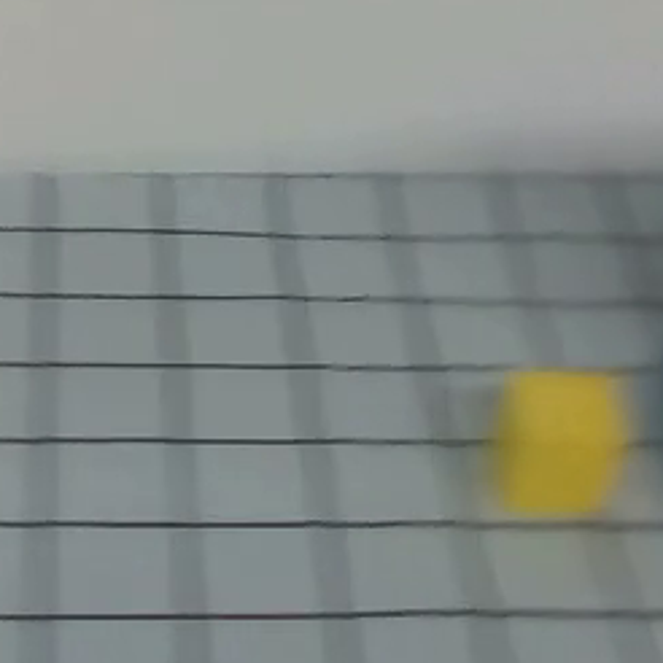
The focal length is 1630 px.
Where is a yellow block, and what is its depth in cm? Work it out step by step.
Position in the image: (561, 419)
Endpoints: (560, 373), (560, 513)
Size in pixels = 513 - 373 = 140 px
Physical size ≈ 5.4 cm
Depth = focal length · physical size / size in pixels = 1630 · 5.4 / 140 = 62.9 cm
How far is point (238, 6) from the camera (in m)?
0.722
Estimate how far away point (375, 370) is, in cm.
68.3
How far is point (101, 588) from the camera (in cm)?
57.4
